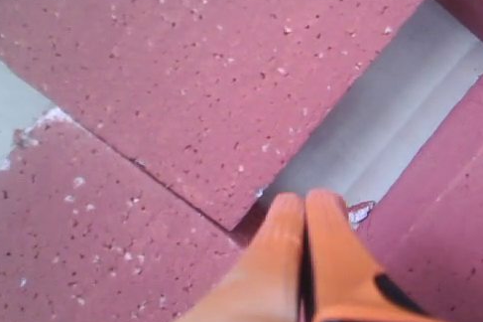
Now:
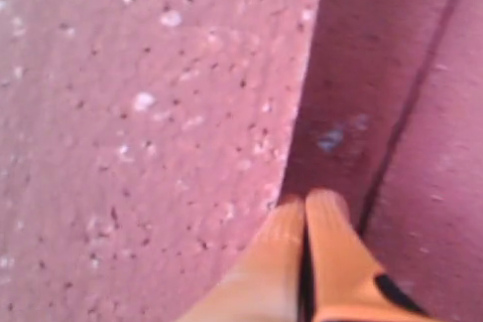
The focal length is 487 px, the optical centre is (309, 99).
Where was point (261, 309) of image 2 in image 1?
on the gripper
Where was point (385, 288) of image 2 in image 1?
on the gripper
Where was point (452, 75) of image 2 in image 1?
out of view
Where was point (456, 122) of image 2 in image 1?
out of view
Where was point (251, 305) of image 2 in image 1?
on the gripper
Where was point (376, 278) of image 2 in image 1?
on the gripper
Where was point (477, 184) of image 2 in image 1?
out of view
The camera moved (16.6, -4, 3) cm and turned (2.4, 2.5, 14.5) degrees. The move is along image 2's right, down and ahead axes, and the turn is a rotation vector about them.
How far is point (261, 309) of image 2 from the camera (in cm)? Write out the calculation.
Same point in image 1: it moves with the camera, so can't triangulate
Estimated depth ≈ 7.0 cm
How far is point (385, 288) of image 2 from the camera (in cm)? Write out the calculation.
Same point in image 1: it moves with the camera, so can't triangulate
Estimated depth ≈ 7.7 cm
